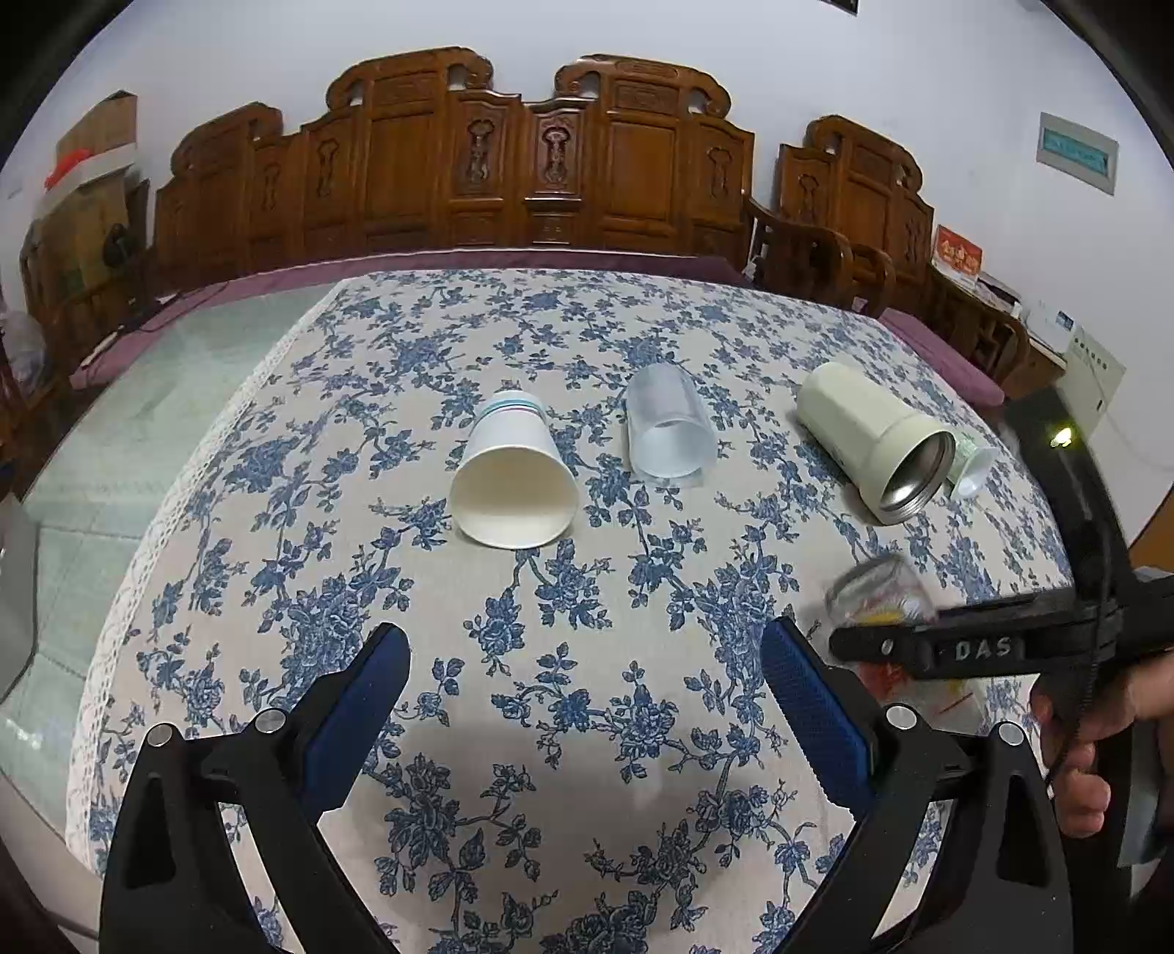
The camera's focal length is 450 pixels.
The distance between the lens and the blue floral tablecloth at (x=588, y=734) is 187 mm.
The distance between the lens and the frosted plastic cup at (x=670, y=437) is 300 mm.
The distance between the lens and the white paper cup at (x=514, y=478) is 235 mm.
The distance between the lens and the small pale green cup at (x=973, y=463) is 319 mm.
The distance between the lens and the cream steel-lined tumbler is 279 mm.
